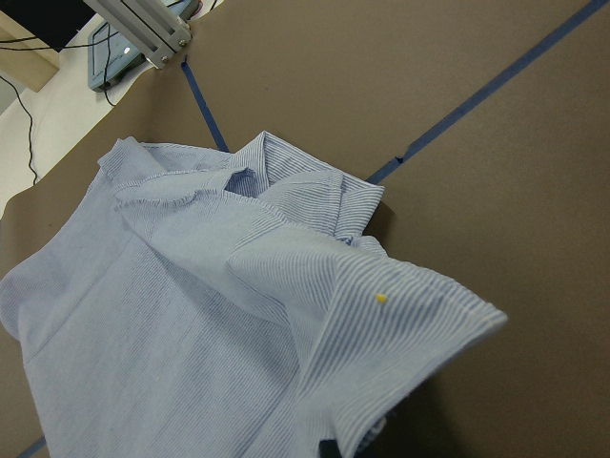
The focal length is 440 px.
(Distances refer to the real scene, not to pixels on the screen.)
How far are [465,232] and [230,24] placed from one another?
0.427 metres

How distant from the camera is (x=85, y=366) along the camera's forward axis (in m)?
0.423

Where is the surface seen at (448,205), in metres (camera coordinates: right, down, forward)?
(0.099, -0.015, 0.307)

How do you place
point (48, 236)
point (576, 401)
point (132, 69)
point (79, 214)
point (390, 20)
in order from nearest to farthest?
1. point (576, 401)
2. point (390, 20)
3. point (79, 214)
4. point (48, 236)
5. point (132, 69)

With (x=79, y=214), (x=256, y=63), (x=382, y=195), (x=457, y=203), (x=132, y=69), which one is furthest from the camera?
(x=132, y=69)

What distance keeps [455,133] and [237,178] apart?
191mm

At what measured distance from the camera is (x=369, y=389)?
0.176 m

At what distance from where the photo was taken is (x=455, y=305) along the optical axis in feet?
0.591

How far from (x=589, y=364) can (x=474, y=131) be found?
0.555 ft

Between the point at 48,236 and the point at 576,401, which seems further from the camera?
the point at 48,236

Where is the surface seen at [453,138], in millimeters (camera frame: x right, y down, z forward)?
(109, -66, 326)

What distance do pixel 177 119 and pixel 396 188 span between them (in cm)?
31.8

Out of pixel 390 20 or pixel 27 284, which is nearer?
pixel 390 20

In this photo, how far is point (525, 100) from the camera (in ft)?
1.011

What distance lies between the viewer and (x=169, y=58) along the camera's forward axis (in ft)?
1.937

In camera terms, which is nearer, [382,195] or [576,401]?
[576,401]

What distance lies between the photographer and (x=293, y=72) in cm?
45.7

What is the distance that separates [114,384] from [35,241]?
315 millimetres

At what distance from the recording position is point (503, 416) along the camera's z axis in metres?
0.240

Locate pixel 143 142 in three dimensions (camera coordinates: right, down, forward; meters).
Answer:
(-0.202, -0.106, 0.548)

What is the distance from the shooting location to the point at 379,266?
19.6 centimetres

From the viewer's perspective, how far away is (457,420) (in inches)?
9.89

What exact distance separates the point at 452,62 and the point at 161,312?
12.93 inches
